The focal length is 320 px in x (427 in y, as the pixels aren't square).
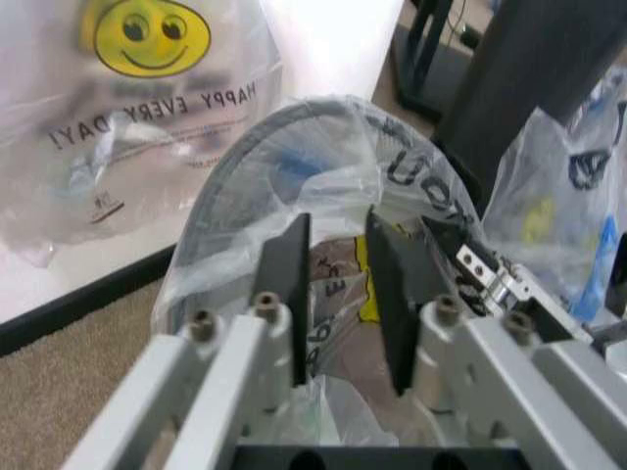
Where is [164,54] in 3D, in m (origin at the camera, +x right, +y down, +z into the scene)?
(-0.153, -0.142, 0.326)

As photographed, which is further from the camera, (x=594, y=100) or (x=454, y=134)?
(x=454, y=134)

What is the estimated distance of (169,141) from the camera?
1.205 feet

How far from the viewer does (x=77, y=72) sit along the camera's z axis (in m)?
0.29

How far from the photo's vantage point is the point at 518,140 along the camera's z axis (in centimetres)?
62.8

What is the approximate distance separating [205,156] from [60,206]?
6.05 inches

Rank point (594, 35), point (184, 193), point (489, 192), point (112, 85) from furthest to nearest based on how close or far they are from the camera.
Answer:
point (489, 192)
point (594, 35)
point (184, 193)
point (112, 85)

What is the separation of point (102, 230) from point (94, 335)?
221 millimetres

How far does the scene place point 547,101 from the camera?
59.3 cm

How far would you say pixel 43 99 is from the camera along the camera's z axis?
0.28 m

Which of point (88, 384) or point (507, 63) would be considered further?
point (507, 63)

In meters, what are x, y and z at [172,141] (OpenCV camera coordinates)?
(-0.163, -0.084, 0.370)

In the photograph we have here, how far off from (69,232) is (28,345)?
0.801 ft

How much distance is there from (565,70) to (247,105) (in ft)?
1.88

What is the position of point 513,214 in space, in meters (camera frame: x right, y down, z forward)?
(0.441, -0.037, 0.695)

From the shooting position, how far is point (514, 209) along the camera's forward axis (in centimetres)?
69.2

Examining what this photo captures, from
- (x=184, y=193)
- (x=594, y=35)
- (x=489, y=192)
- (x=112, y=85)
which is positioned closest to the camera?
(x=112, y=85)

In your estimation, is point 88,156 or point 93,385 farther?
point 93,385

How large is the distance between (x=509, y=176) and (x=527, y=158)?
40mm

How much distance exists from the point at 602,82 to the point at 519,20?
171 millimetres

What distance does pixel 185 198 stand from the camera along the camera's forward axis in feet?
1.37

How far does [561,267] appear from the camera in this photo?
25.11 inches

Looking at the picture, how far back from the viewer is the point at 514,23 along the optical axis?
1.997 feet
